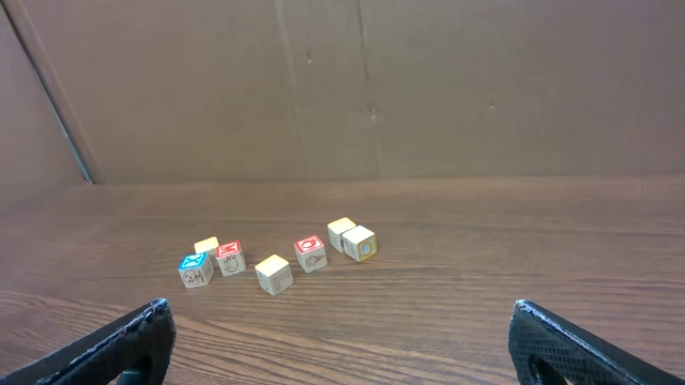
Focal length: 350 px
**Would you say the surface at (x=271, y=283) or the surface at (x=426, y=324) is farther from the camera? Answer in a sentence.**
Of the two, the surface at (x=271, y=283) and the surface at (x=426, y=324), the farther is the surface at (x=271, y=283).

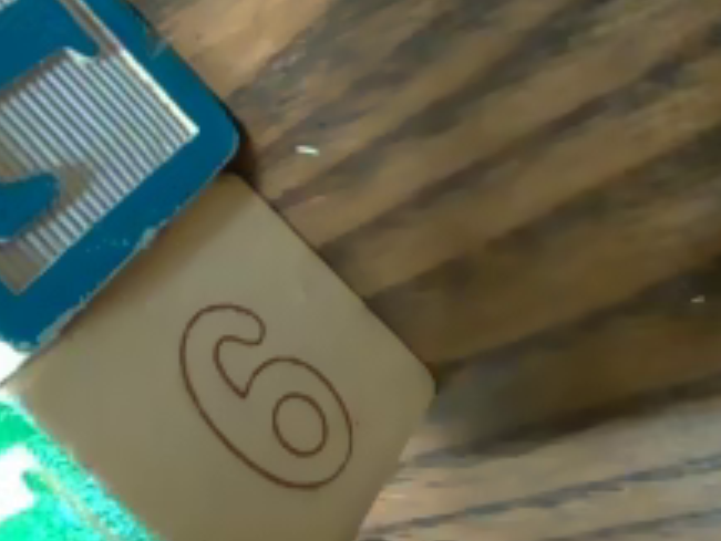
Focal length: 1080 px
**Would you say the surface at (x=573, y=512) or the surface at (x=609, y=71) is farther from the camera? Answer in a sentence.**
Of the two, the surface at (x=573, y=512) and the surface at (x=609, y=71), the farther is the surface at (x=573, y=512).

